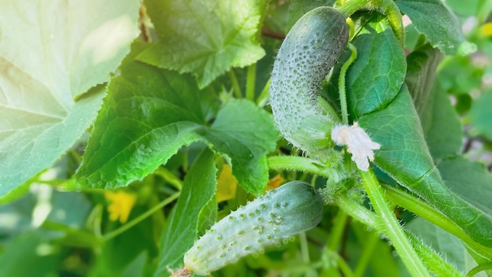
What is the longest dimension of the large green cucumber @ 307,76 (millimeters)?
94 millimeters

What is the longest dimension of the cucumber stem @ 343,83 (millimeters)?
58 millimeters

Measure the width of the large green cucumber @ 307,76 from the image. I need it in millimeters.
33 millimeters

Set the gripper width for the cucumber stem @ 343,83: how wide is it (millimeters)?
5 millimeters

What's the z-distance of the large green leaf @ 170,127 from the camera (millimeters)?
603 millimeters

